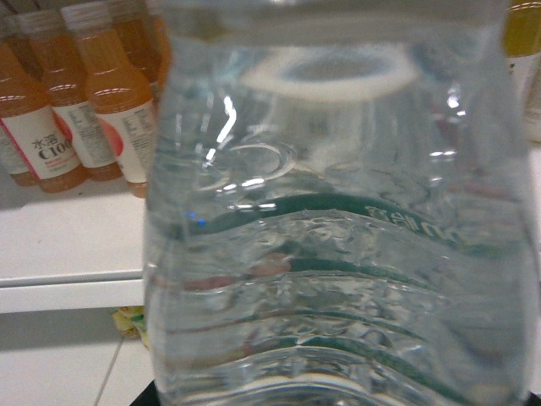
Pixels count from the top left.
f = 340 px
- closest between pixel (x=98, y=281) and pixel (x=152, y=125): Pixel (x=98, y=281).
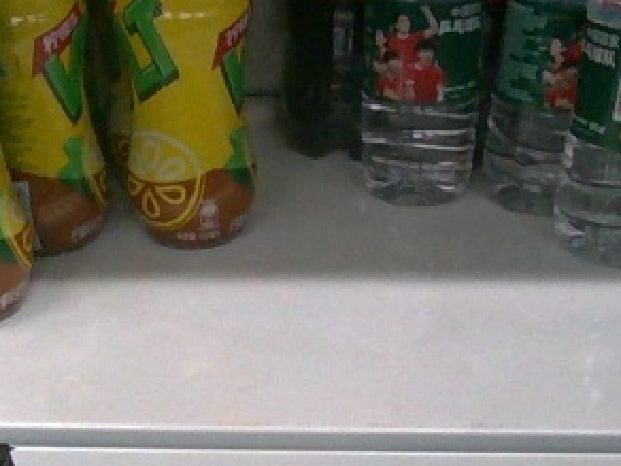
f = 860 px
- closest between pixel (x=232, y=354) and pixel (x=111, y=162): Pixel (x=232, y=354).
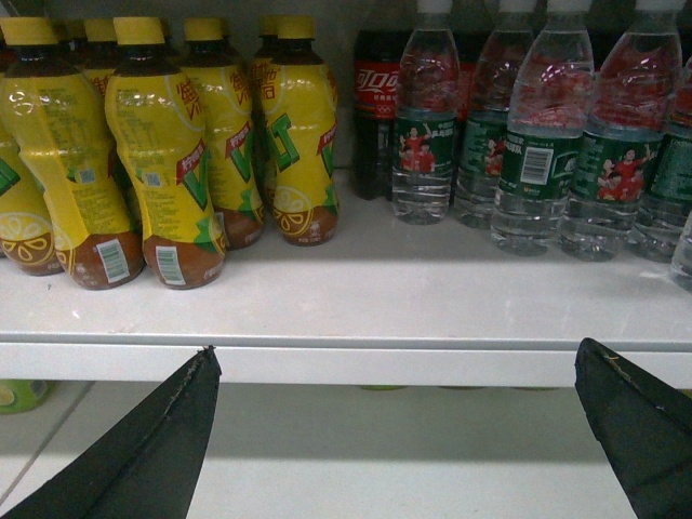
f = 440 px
- closest between pixel (x=411, y=436) and pixel (x=656, y=362): Pixel (x=656, y=362).
